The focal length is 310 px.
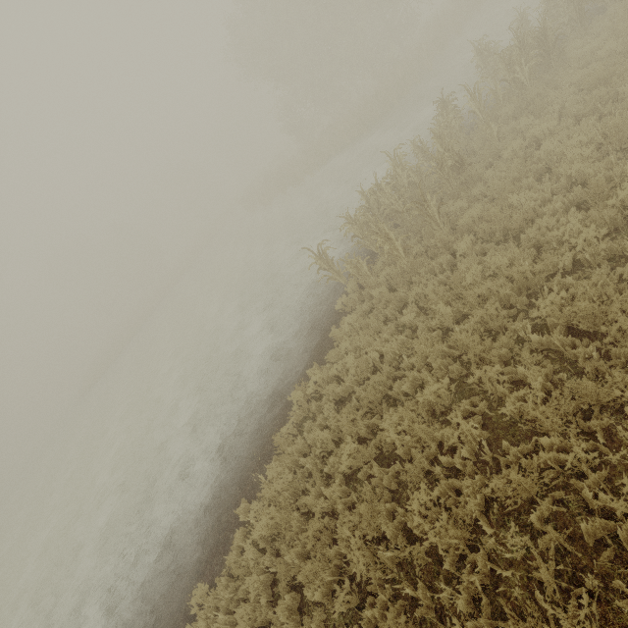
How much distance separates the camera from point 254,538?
20.1 feet

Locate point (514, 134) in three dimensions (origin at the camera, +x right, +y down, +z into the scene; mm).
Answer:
(6111, -5454, 9562)

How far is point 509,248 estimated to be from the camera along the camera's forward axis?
700 cm

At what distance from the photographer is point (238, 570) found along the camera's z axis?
608cm

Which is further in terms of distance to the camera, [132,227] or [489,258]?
[132,227]

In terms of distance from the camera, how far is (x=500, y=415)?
508 cm

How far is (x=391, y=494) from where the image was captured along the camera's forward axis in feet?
18.0

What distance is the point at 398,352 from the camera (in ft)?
21.8

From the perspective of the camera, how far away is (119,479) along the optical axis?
15039mm

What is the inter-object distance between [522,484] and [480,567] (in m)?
1.15

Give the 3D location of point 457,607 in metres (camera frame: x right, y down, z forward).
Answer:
(1.74, 3.55, 3.79)

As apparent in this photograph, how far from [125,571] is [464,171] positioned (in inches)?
632

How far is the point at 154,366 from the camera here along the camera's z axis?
24.6m

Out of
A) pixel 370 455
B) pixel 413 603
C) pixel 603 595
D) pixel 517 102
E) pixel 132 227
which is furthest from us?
pixel 132 227

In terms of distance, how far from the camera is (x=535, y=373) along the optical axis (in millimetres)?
4715

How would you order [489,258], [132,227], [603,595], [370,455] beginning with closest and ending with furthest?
[603,595]
[370,455]
[489,258]
[132,227]

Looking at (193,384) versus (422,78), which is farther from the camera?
(422,78)

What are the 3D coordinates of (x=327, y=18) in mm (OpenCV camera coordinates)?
(1024, -22877, 24281)

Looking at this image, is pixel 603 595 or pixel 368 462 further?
pixel 368 462

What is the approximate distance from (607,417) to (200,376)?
15420 mm

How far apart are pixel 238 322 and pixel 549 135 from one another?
14.5 m
